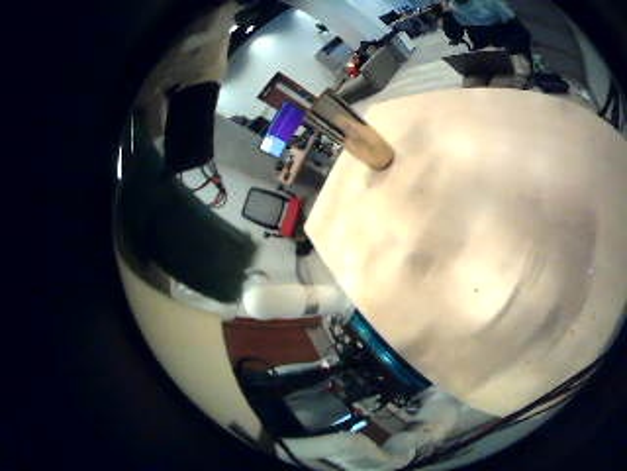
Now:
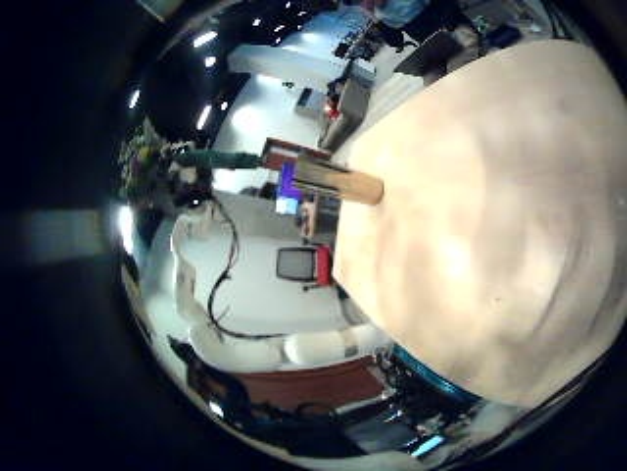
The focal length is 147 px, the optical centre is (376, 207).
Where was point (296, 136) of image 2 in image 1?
[307, 80]
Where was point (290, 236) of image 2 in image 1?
[267, 178]
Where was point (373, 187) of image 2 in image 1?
[383, 152]
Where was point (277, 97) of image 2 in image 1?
[305, 36]
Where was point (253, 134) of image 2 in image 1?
[266, 64]
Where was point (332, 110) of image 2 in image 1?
[354, 68]
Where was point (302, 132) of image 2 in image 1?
[315, 78]
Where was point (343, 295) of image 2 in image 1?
[303, 252]
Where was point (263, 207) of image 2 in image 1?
[248, 140]
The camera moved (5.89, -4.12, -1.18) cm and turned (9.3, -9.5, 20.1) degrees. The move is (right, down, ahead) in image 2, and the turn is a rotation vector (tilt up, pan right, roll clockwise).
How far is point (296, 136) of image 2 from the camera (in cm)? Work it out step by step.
In image 1: (307, 80)
Lens distortion: too large to triangulate
Depth by eye ≈ 333.3 cm
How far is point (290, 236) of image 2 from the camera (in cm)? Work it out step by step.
In image 1: (267, 178)
Lens distortion: too large to triangulate
Depth by eye ≈ 226.0 cm
